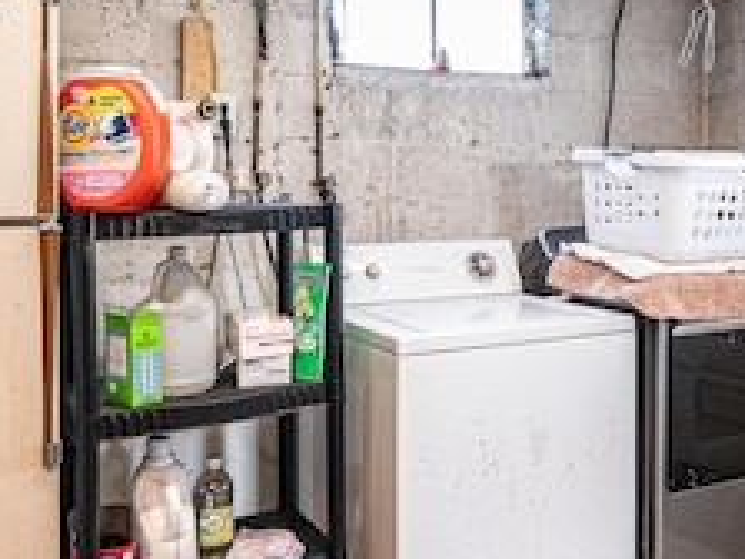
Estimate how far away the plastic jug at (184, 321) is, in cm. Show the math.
Edges: (175, 245), (198, 394)
Physical size ≈ 33.1 cm
Size in the image = √((198 − 175)² + (394 − 245)²) = 151 px
Focal length ≈ 870 px
Depth = focal length × physical size / size in the image = 870 × 33.1 / 151 = 190.7 cm
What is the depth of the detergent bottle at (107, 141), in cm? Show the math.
Edges: (114, 66), (114, 214)
Physical size ≈ 28.3 cm
Size in the image = 214 − 66 = 148 px
Depth = focal length × physical size / size in the image = 870 × 28.3 / 148 = 166.4 cm
